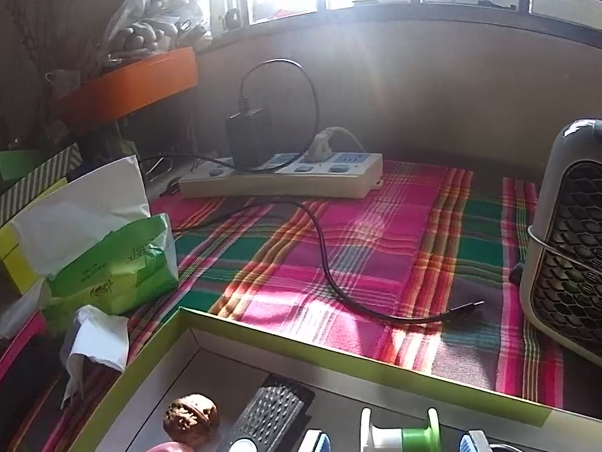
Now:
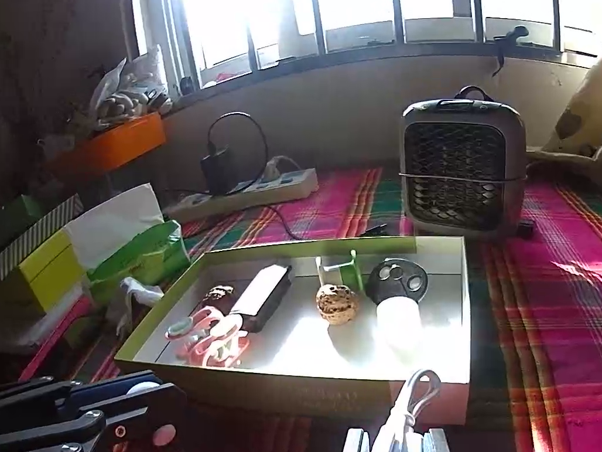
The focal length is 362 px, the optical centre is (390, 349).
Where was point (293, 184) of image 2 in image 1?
[346, 177]
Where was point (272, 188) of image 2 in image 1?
[317, 175]
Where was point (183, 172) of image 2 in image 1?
[212, 125]
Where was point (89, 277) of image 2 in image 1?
[49, 284]
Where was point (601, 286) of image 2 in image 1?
out of view
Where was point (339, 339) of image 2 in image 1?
out of view
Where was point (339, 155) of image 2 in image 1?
[416, 138]
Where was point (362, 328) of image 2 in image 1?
out of view
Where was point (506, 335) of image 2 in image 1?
out of view
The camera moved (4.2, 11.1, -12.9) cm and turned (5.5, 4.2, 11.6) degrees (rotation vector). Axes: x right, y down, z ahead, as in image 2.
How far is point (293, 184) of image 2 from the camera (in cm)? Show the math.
In image 1: (346, 177)
Lens distortion: too large to triangulate
Depth by eye ≈ 45.7 cm
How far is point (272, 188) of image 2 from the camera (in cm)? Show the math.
In image 1: (317, 175)
Lens distortion: too large to triangulate
Depth by eye ≈ 46.1 cm
